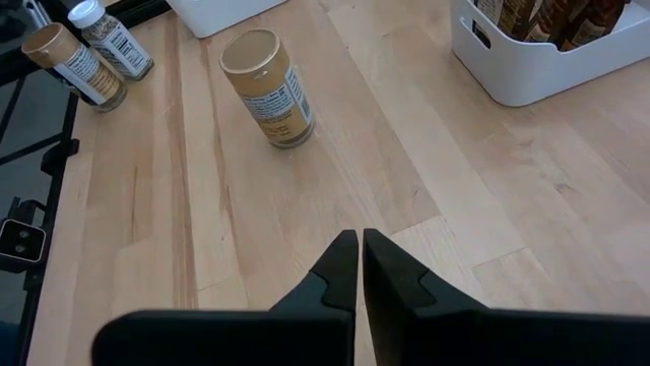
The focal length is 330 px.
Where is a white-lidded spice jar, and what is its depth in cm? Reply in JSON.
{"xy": [107, 35], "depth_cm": 44.9}
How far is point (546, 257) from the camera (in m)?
0.25
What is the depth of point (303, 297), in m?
0.06
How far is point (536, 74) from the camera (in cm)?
27.6
